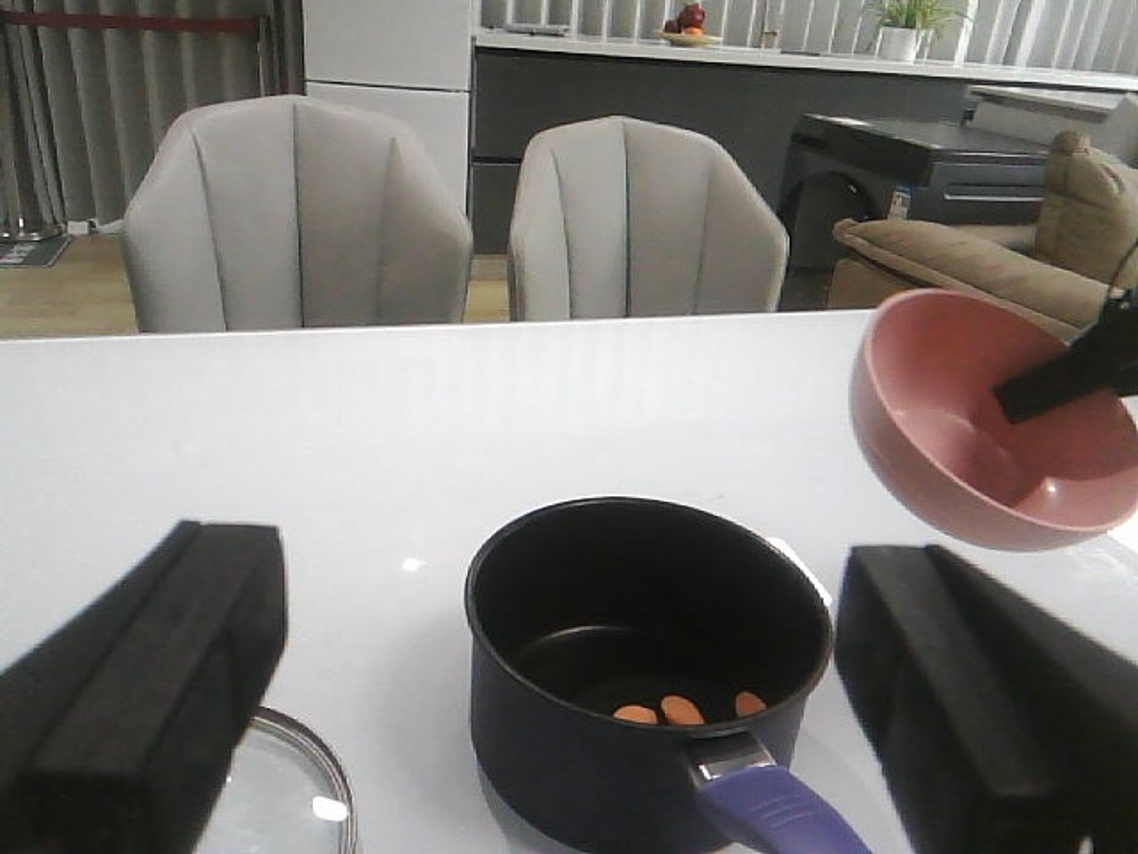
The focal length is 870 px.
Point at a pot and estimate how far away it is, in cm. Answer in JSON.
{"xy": [610, 604], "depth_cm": 50.0}
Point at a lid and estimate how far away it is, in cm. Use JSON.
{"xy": [287, 796], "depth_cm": 39.5}
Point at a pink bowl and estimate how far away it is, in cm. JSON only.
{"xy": [1049, 481], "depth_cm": 41.4}
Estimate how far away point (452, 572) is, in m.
0.55
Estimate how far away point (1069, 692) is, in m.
0.07
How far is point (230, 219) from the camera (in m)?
1.28
